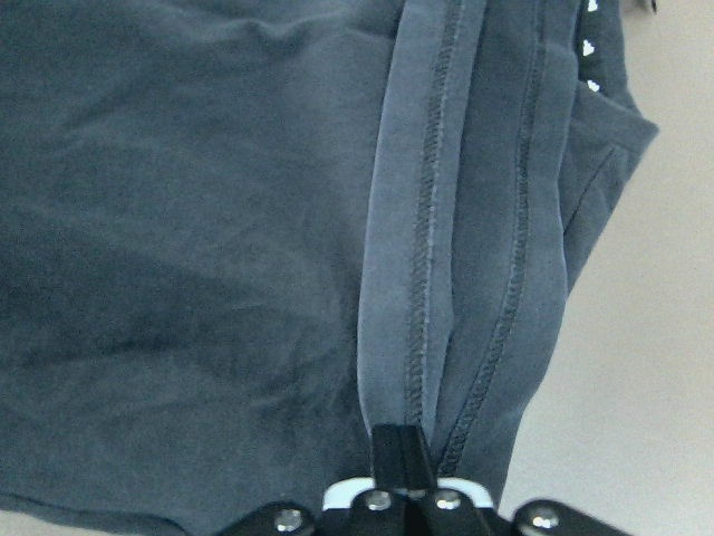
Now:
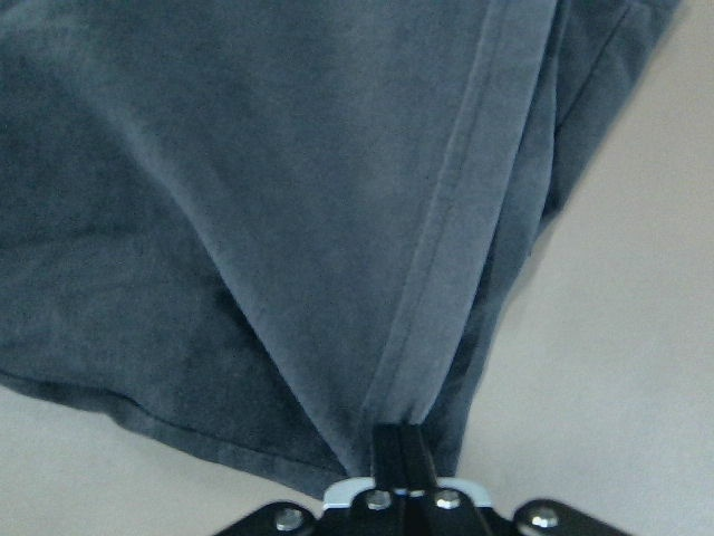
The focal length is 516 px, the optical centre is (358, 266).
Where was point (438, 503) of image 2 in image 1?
on the gripper
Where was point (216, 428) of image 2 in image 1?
out of view
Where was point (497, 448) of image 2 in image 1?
out of view
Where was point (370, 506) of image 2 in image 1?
on the gripper
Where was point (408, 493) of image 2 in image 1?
on the gripper
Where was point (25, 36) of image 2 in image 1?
out of view
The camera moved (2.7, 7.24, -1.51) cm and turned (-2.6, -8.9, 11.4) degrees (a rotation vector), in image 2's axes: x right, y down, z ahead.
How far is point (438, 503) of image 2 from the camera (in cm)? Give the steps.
Same point in image 1: it moves with the camera, so can't triangulate
Depth ~ 10.3 cm
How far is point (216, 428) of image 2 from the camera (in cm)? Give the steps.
Same point in image 1: out of view, so can't triangulate
Depth ~ 17.6 cm
